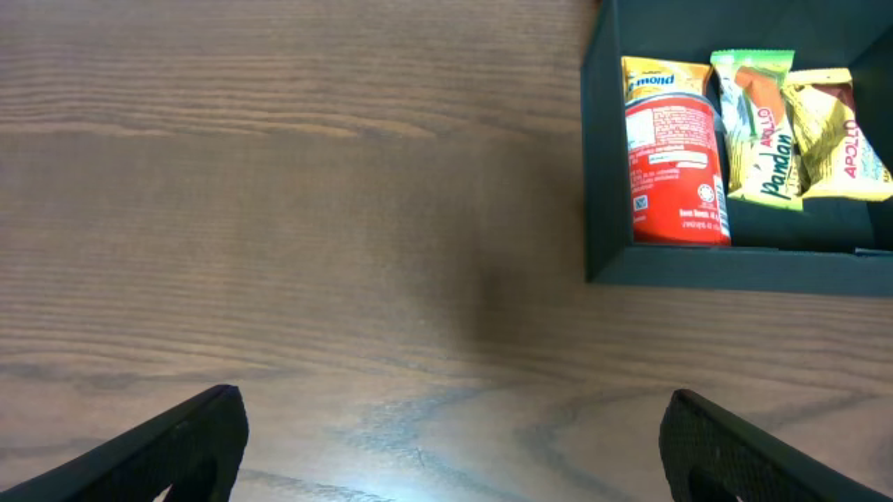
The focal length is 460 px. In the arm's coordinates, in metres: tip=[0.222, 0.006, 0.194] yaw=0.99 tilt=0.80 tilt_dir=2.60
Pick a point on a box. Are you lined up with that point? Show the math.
Box: pixel (847, 258)
Going straight down, the gripper lands at: (461, 412)
Offset right in the image ≈ 0.198 m
Offset up in the image ≈ 0.074 m
Image right, in the arm's axes = (cos(yaw), sin(yaw)) = (cos(0.99), sin(0.99)) = (0.549, 0.836)
Image up, in the arm's axes = (-sin(yaw), cos(yaw)) = (-0.836, 0.549)
Move = offset right × image right + offset up × image up = 0.198 × (0.549, 0.836) + 0.074 × (-0.836, 0.549) = (0.047, 0.206) m
Goal = tip + move = (0.222, 0.006) + (0.047, 0.206) = (0.269, 0.212) m
Length of the move = √(0.047² + 0.206²) = 0.211 m
Lined up (within 0.02 m)? 0.211 ≥ 0.02, so no
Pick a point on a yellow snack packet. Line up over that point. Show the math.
Yellow snack packet: pixel (847, 173)
Going straight down, the gripper lands at: (461, 412)
Offset right in the image ≈ 0.248 m
Offset up in the image ≈ 0.144 m
Image right, in the arm's axes = (cos(yaw), sin(yaw)) = (cos(0.99), sin(0.99)) = (0.549, 0.836)
Image up, in the arm's axes = (-sin(yaw), cos(yaw)) = (-0.836, 0.549)
Move = offset right × image right + offset up × image up = 0.248 × (0.549, 0.836) + 0.144 × (-0.836, 0.549) = (0.016, 0.286) m
Goal = tip + move = (0.222, 0.006) + (0.016, 0.286) = (0.238, 0.292) m
Length of the move = √(0.016² + 0.286²) = 0.286 m
Lined up before moving (within 0.02 m)? 0.286 ≥ 0.02, so no
